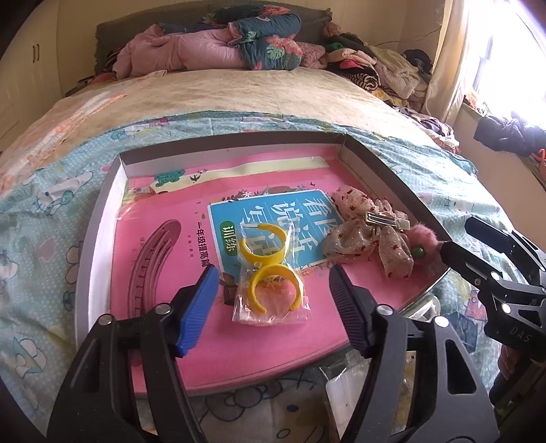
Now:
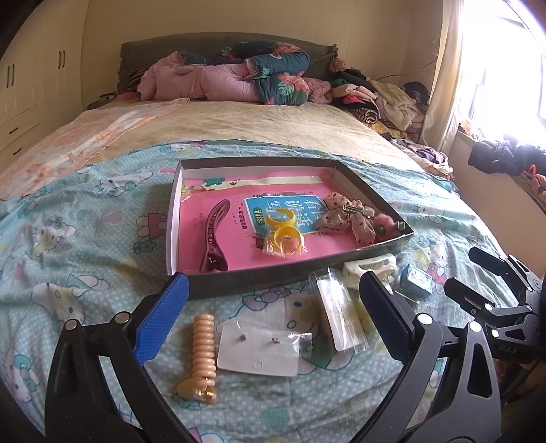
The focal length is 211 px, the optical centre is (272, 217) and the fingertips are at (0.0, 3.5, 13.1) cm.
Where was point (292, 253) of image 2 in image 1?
[284, 317]
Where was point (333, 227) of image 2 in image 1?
[351, 252]
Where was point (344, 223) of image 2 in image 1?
[367, 246]
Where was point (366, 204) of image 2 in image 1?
[395, 206]
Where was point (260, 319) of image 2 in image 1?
[235, 432]
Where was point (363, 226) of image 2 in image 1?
[398, 250]
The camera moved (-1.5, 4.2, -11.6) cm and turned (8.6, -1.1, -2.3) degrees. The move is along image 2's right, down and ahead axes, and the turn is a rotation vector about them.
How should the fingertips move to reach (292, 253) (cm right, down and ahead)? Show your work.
Same point in image 1: (284, 317)
Lens distortion: small
Without the rotation = (284, 317) rotated by (-8.6, 1.1, 2.3) degrees = (284, 360)
Shift in y = 360 - 253 = 107 px
Pixels from centre = 360 - 217 = 143 px
Depth = (focal length · move down - pixels from centre · move ahead) / shift = (211 · 4.2 - 143 · (-11.6)) / 107 = (886.2 - (-1658.8)) / 107 = 2545 / 107 = 23.8 cm
Right of the camera = (x - centre x) · depth / focal length = (292 - 272) · 23.8 / 211 = 2.3 cm
Down from the camera = (y - centre y) · depth / focal length = (253 - 217) · 23.8 / 211 = 4.1 cm
Offset = (right, down, depth) - fingertips = (2.3, 4.1, 23.8) - (0.0, 3.5, 13.1) = (2.3, 0.6, 10.7) cm
Would the fingertips close on that exact spot? no
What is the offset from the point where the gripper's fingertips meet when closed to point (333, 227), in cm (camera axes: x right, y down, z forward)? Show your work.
Same point in image 1: (351, 252)
Lens distortion: small
Without the rotation = (351, 252) rotated by (-8.6, 1.1, 2.3) degrees = (357, 289)
Shift in y = 289 - 227 = 62 px
Pixels from centre = 289 - 217 = 72 px
Depth = (focal length · move down - pixels from centre · move ahead) / shift = (211 · 4.2 - 72 · (-11.6)) / 62 = (886.2 - (-835.2)) / 62 = 1721.4 / 62 = 27.8 cm
Right of the camera ≈ 8.3 cm
Down from the camera ≈ 1.3 cm
Offset = (right, down, depth) - fingertips = (8.3, 1.3, 27.8) - (0.0, 3.5, 13.1) = (8.3, -2.2, 14.7) cm
Would the fingertips close on that exact spot? no
